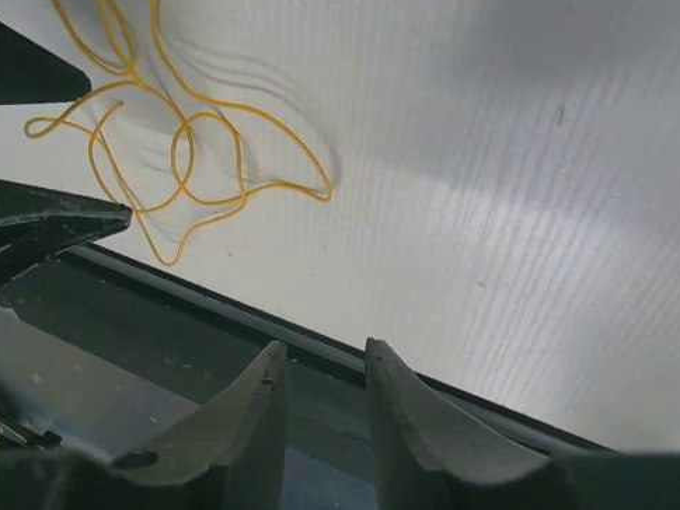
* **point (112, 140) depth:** 270 millimeters
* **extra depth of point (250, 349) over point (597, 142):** 185 millimeters
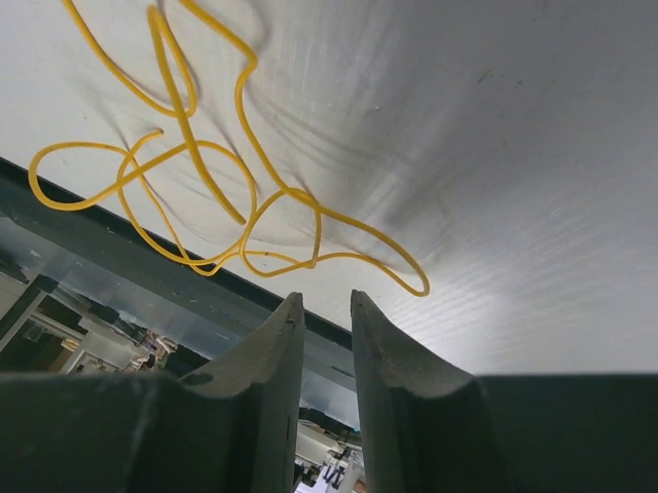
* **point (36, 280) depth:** 720 millimeters
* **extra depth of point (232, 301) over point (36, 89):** 147 millimeters
